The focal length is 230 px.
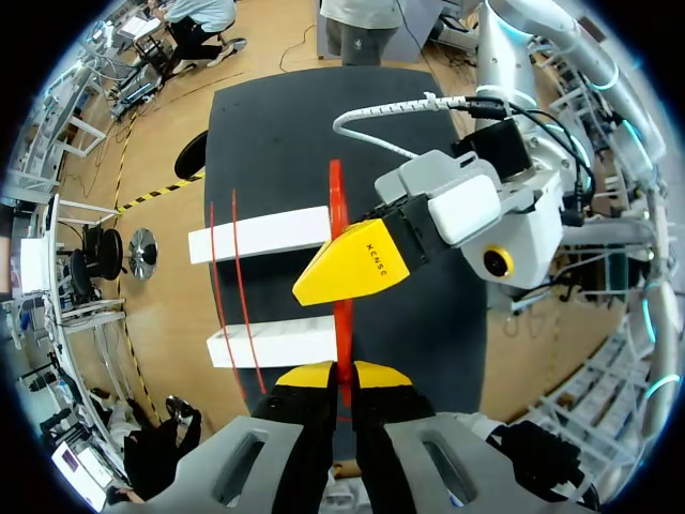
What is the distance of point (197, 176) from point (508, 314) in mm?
2425

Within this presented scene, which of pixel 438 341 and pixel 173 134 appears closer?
pixel 438 341

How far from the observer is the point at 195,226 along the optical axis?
118.9 cm

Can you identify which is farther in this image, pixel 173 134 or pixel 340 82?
pixel 173 134

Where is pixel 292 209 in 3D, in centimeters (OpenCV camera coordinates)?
(-12.2, -12.4, 48.5)

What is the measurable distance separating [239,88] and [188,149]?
0.909 ft

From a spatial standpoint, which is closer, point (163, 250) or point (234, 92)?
point (234, 92)

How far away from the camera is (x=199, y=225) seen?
119.2cm

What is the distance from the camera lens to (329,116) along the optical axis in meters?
0.483

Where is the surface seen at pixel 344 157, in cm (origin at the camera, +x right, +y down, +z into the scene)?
(-0.8, -25.1, 49.0)

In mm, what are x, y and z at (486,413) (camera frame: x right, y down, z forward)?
(1245, 1335, 1419)

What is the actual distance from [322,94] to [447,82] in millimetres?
1651

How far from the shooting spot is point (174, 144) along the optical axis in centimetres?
114.6

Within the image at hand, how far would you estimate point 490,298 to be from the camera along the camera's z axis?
1.244 meters

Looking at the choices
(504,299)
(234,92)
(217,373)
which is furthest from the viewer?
(217,373)

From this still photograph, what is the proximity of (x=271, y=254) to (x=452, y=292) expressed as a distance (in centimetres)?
44.1

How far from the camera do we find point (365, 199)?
49.8cm

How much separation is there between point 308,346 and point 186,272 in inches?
49.52

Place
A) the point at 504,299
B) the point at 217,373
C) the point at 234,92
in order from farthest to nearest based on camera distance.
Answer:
the point at 217,373
the point at 504,299
the point at 234,92

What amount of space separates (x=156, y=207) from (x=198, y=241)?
4.547 feet

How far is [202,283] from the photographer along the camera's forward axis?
120.1cm

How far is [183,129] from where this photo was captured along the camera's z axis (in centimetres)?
114.7

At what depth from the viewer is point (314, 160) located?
48.5 cm
